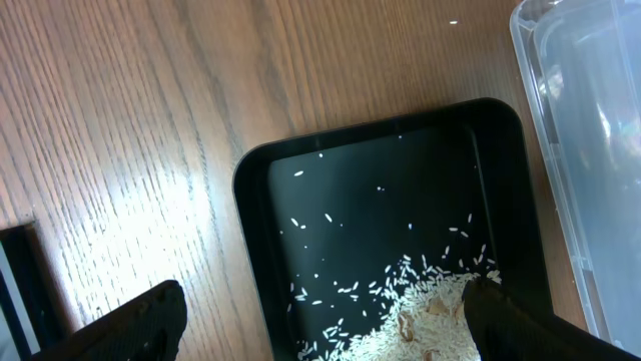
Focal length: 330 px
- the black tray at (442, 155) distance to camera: 9.5 inches
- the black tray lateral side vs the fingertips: Right
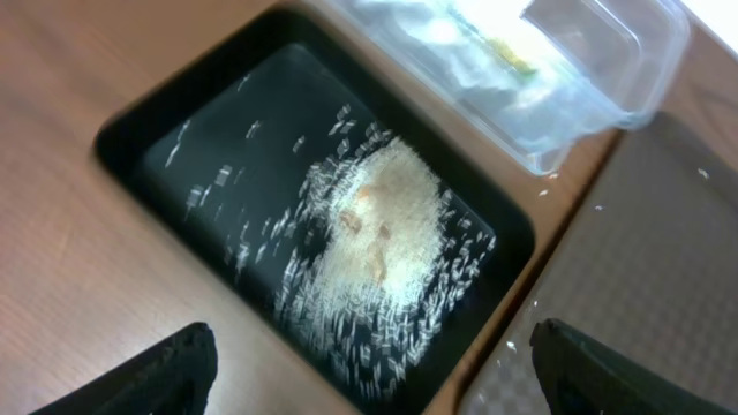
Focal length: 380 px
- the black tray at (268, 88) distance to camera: 11.7 inches
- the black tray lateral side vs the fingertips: Left
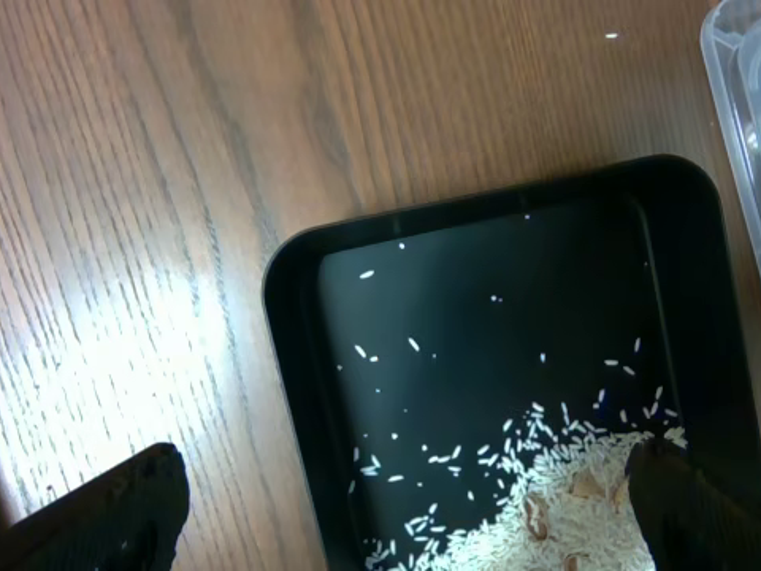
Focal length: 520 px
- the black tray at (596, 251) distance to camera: 9.5 inches
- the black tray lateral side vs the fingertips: Right
